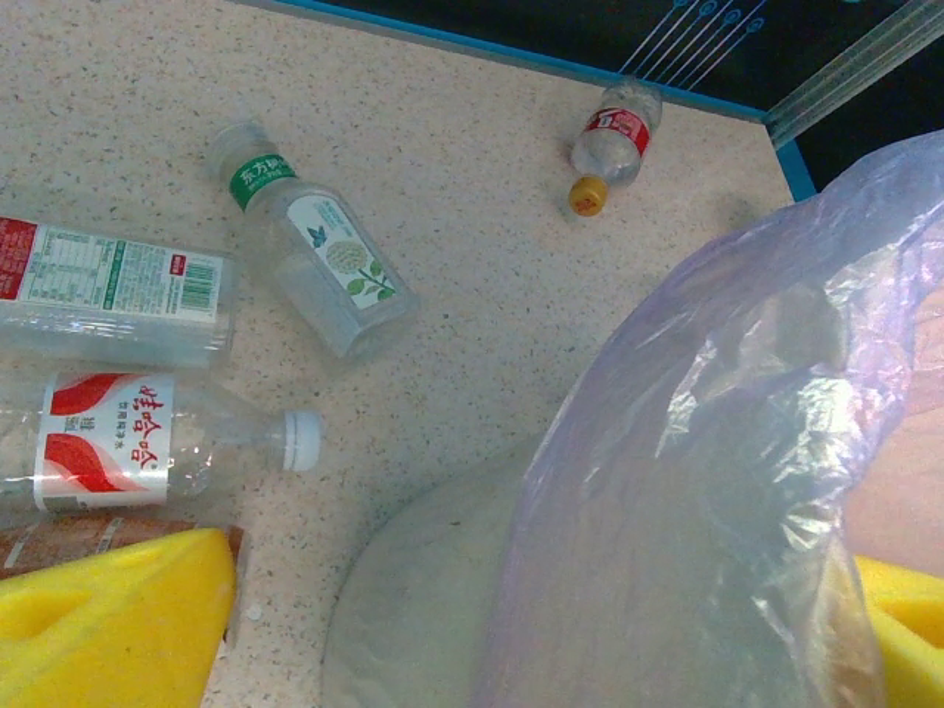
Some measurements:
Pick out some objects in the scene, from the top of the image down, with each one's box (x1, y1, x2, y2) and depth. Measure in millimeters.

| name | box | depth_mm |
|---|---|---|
| clear plastic bottle | [569, 78, 662, 217] | 478 |
| clear plastic bottle | [208, 122, 417, 360] | 320 |
| clear plastic bottle | [0, 215, 237, 369] | 255 |
| clear plastic bottle | [0, 373, 322, 512] | 236 |
| brown plastic wrapper | [0, 515, 248, 648] | 234 |

